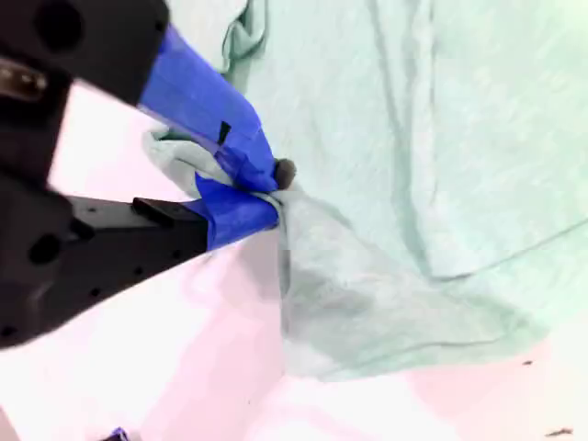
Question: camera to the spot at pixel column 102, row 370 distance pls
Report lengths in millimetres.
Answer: 243 millimetres

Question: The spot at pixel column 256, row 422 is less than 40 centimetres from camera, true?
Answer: yep

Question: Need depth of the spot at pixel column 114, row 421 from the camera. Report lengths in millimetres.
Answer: 234 millimetres

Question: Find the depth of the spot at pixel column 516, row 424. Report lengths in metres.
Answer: 0.133 metres

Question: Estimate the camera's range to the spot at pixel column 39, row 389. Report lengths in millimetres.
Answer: 275 millimetres

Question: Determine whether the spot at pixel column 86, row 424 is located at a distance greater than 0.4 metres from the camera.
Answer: nope

